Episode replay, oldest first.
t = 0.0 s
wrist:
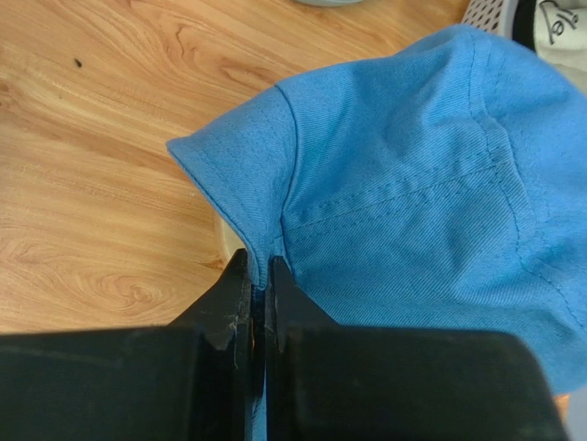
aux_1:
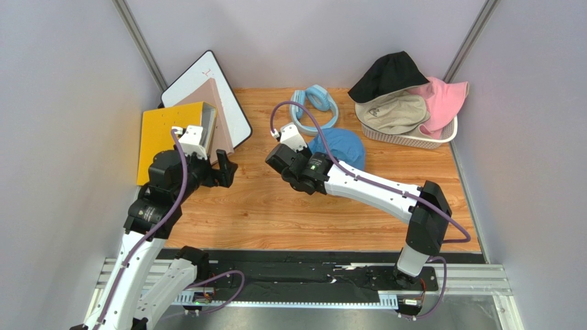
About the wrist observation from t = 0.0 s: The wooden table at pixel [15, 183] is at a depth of 25.3 centimeters.
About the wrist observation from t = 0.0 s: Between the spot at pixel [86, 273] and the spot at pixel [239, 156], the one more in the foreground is the spot at pixel [239, 156].
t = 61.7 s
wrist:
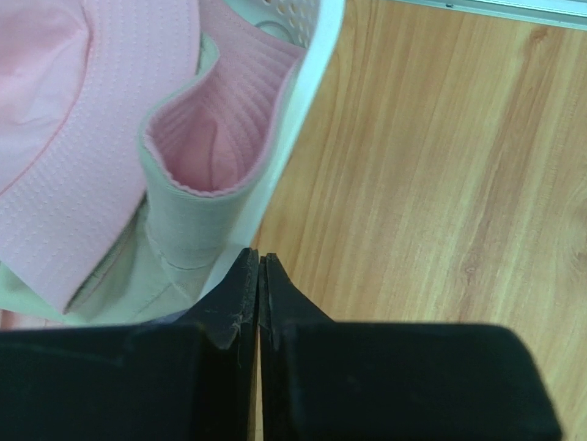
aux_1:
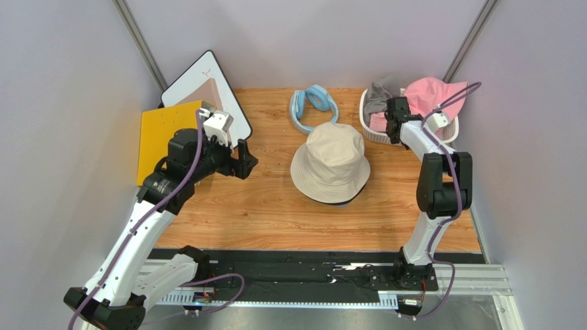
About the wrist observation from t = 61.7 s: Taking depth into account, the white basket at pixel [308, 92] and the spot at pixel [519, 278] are 16.2 centimeters apart.
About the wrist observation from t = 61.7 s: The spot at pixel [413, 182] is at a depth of 23.9 centimeters.
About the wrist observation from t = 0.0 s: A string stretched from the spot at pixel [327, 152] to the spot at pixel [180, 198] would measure 17.7 centimeters.
